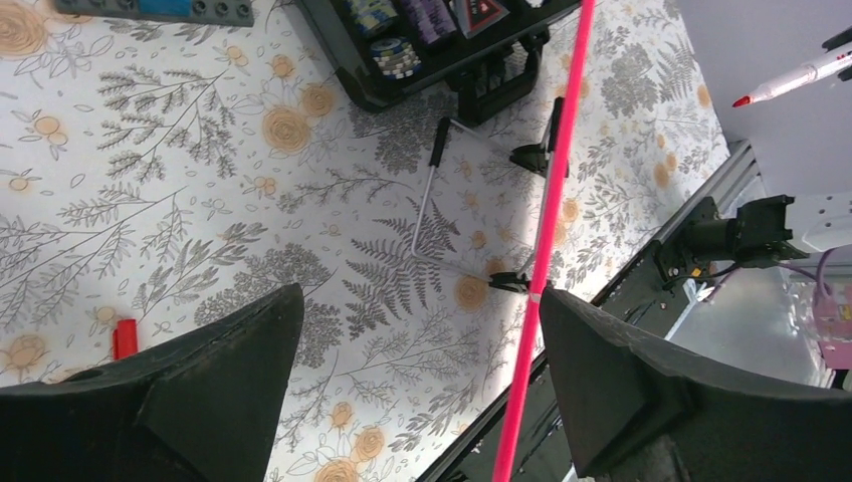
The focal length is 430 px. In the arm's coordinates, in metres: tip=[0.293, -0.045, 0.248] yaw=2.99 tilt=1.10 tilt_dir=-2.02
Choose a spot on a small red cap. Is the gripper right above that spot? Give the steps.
Small red cap: pixel (123, 340)
Going straight down, the gripper lands at: (278, 303)
Offset right in the image ≈ -0.103 m
Offset up in the image ≈ -0.027 m
Image right, in the arm's axes = (cos(yaw), sin(yaw)) = (cos(2.99), sin(2.99)) = (-0.989, 0.151)
Image up, in the arm's axes = (-sin(yaw), cos(yaw)) = (-0.151, -0.989)
Move = offset right · image right + offset up · image up = -0.103 · (-0.989, 0.151) + (-0.027) · (-0.151, -0.989) = (0.106, 0.011) m
Target = tip + move = (0.293, -0.045) + (0.106, 0.011) = (0.399, -0.034) m
Length of the move = √(0.106² + 0.011²) = 0.107 m
Lined up (within 0.02 m)? 0.107 ≥ 0.02, so no
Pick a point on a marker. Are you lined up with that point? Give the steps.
Marker: pixel (818, 69)
Going straight down, the gripper lands at: (278, 303)
Offset right in the image ≈ 0.166 m
Offset up in the image ≈ 0.103 m
Image right, in the arm's axes = (cos(yaw), sin(yaw)) = (cos(2.99), sin(2.99)) = (-0.989, 0.151)
Image up, in the arm's axes = (-sin(yaw), cos(yaw)) = (-0.151, -0.989)
Move = offset right · image right + offset up · image up = 0.166 · (-0.989, 0.151) + 0.103 · (-0.151, -0.989) = (-0.180, -0.077) m
Target = tip + move = (0.293, -0.045) + (-0.180, -0.077) = (0.113, -0.122) m
Length of the move = √((-0.180)² + (-0.077)²) = 0.196 m
Lined up (within 0.02 m)? 0.196 ≥ 0.02, so no
